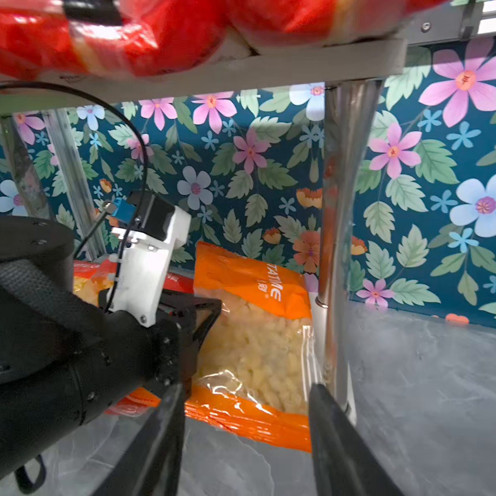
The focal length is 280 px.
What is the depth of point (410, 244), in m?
0.466
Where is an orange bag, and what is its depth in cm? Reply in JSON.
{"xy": [257, 373], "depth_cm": 26.5}
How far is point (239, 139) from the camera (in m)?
0.517
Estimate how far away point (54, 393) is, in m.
0.146
